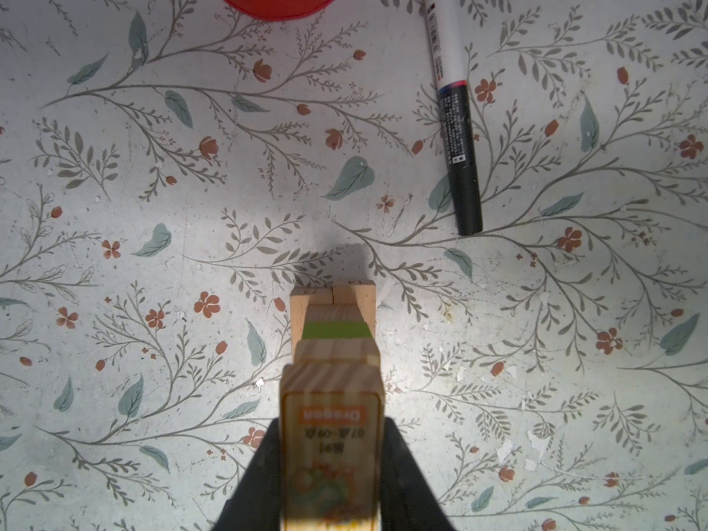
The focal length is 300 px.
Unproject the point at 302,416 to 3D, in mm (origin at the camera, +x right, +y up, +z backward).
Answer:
(-14, -38, -80)

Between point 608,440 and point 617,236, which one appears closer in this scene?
point 617,236

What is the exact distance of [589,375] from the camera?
227 mm

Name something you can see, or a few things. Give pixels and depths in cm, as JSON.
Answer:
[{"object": "black marker pen", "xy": [454, 137], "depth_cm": 17.9}]

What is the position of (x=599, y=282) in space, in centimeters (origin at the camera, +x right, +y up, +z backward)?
(16.6, -1.0, -21.7)

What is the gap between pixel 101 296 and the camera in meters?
0.18

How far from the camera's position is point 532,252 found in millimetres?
209

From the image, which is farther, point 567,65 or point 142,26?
point 567,65

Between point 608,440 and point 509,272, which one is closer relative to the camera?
point 509,272

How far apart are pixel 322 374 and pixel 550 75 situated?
0.22 m

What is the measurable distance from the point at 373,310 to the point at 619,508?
10.07 inches

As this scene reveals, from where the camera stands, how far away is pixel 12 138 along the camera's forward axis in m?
0.17

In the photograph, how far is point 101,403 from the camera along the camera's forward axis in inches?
7.63

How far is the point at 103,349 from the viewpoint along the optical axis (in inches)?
7.43

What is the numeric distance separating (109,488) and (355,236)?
247 millimetres

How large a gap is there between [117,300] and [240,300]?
0.08 m

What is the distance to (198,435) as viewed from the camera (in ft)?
0.67

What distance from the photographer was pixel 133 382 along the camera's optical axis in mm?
194
